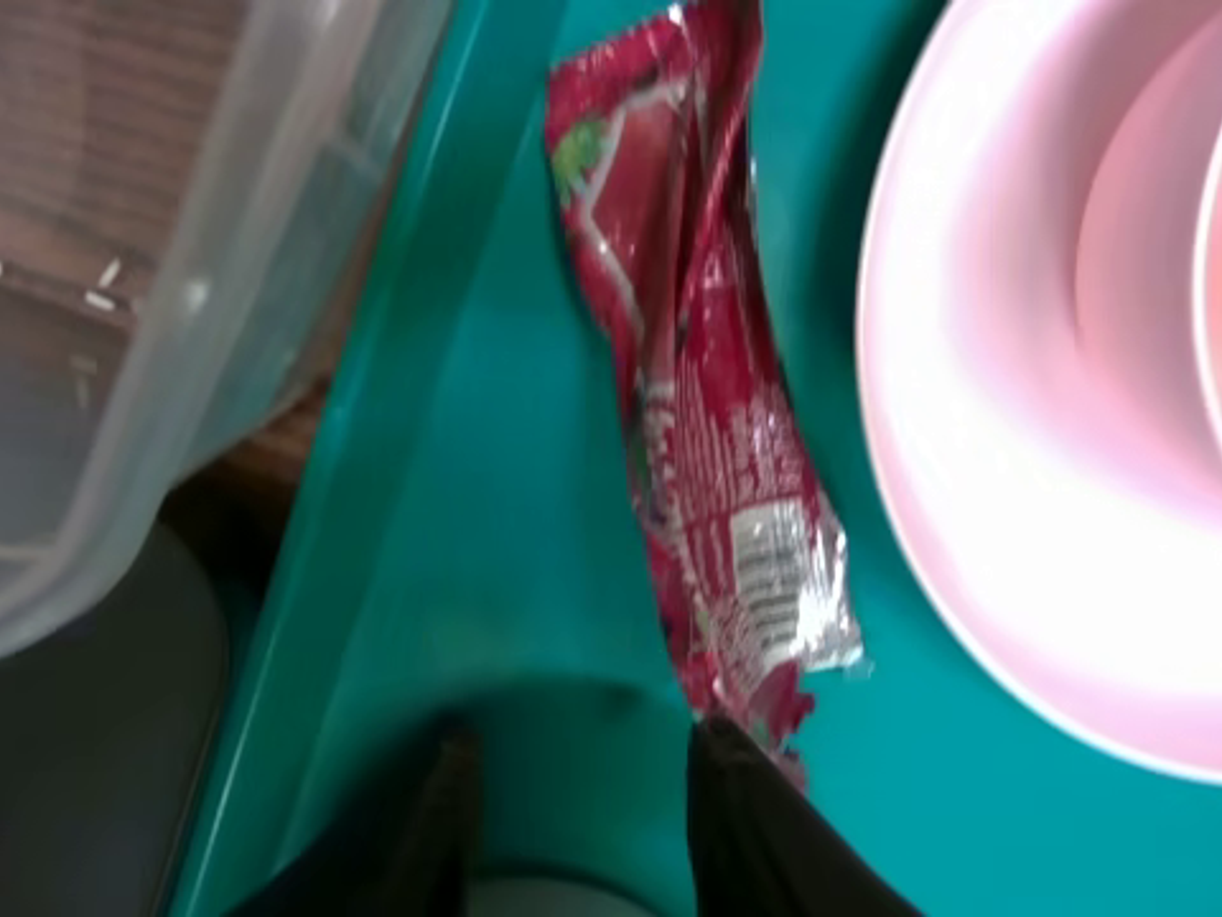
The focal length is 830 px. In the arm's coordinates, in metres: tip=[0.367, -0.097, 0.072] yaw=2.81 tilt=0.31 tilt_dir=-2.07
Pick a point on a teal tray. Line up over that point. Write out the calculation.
Teal tray: pixel (459, 602)
Spot straight below the gripper: (564, 568)
Offset right in the picture ≈ -0.022 m
Offset up in the picture ≈ -0.007 m
Picture right, in the arm's axes = (cos(yaw), sin(yaw)) = (cos(2.81), sin(2.81)) = (-0.946, 0.326)
Picture up, in the arm's axes = (-sin(yaw), cos(yaw)) = (-0.326, -0.946)
Move = offset right * picture right + offset up * picture up = -0.022 * (-0.946, 0.326) + (-0.007) * (-0.326, -0.946) = (0.023, -0.001) m
New position = tip + move = (0.367, -0.097) + (0.023, -0.001) = (0.390, -0.098) m
Distance to move = sqrt(0.023^2 + (-0.001)^2) = 0.023 m
Lined up before the move (within 0.02 m)? 0.023 >= 0.02, so no
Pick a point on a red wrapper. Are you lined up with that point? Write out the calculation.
Red wrapper: pixel (650, 92)
Spot straight below the gripper: (564, 568)
Offset right in the picture ≈ 0.015 m
Offset up in the picture ≈ 0.091 m
Picture right, in the arm's axes = (cos(yaw), sin(yaw)) = (cos(2.81), sin(2.81)) = (-0.946, 0.326)
Picture up, in the arm's axes = (-sin(yaw), cos(yaw)) = (-0.326, -0.946)
Move = offset right * picture right + offset up * picture up = 0.015 * (-0.946, 0.326) + 0.091 * (-0.326, -0.946) = (-0.044, -0.081) m
New position = tip + move = (0.367, -0.097) + (-0.044, -0.081) = (0.323, -0.178) m
Distance to move = sqrt((-0.044)^2 + (-0.081)^2) = 0.092 m
Lined up (within 0.02 m)? 0.092 >= 0.02, so no
